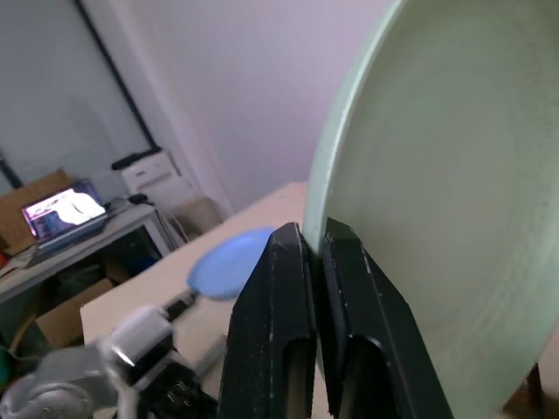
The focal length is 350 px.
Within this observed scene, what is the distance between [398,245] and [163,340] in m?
0.195

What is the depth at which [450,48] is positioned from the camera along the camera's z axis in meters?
0.114

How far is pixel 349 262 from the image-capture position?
7.2 cm

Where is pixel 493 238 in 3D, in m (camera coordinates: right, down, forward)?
(0.104, 0.014, 0.162)

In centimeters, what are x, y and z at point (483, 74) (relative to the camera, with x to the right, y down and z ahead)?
(7.9, -5.1, 12.9)

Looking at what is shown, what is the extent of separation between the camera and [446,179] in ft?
0.419

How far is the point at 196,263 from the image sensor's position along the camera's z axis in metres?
0.661

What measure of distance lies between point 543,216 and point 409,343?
0.159 m

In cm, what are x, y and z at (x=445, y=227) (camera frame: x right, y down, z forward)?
(6.7, 0.7, 13.4)

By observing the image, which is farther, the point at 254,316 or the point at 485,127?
the point at 485,127

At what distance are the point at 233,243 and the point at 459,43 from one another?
609 mm

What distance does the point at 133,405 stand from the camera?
0.254 meters

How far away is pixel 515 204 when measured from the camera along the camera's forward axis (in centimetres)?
16.6

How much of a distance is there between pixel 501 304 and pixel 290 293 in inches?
5.93

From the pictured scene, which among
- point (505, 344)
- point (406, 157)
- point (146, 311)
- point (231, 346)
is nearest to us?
point (231, 346)

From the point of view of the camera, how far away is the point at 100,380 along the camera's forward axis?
0.293 metres

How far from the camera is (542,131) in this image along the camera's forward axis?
15.9 cm

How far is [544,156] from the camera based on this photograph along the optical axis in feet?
0.538

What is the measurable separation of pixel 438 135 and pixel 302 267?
0.082 meters

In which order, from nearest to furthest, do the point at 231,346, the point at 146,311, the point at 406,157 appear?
1. the point at 231,346
2. the point at 406,157
3. the point at 146,311

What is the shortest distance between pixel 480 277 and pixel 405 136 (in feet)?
0.300

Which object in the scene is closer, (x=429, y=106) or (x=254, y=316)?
(x=254, y=316)
